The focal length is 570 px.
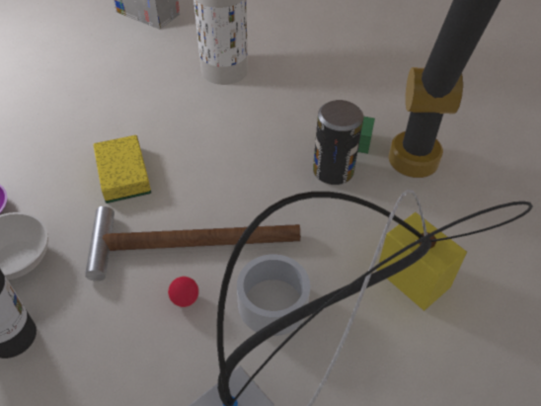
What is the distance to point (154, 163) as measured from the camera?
3.021 ft

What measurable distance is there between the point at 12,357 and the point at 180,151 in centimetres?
39.7

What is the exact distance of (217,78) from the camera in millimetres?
1043

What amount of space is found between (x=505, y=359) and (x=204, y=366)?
0.374 metres

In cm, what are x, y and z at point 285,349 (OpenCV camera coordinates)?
(1.9, 18.3, 71.3)

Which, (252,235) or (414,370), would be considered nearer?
(414,370)

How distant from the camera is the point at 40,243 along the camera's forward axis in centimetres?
80.1

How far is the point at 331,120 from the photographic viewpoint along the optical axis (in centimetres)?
80.9

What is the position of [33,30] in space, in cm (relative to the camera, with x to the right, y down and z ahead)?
(-47.6, -34.6, 115.9)

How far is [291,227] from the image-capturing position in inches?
31.73

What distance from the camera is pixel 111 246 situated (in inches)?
31.16

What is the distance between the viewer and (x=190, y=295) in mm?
727

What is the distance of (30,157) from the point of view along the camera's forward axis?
927 millimetres

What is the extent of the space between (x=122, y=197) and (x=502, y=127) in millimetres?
646

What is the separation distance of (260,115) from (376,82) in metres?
0.235

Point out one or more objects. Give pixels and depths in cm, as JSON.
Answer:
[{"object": "can", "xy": [337, 141], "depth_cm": 81.8}, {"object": "bowl", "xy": [12, 242], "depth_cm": 81.2}, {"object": "sponge", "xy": [121, 169], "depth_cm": 87.0}]
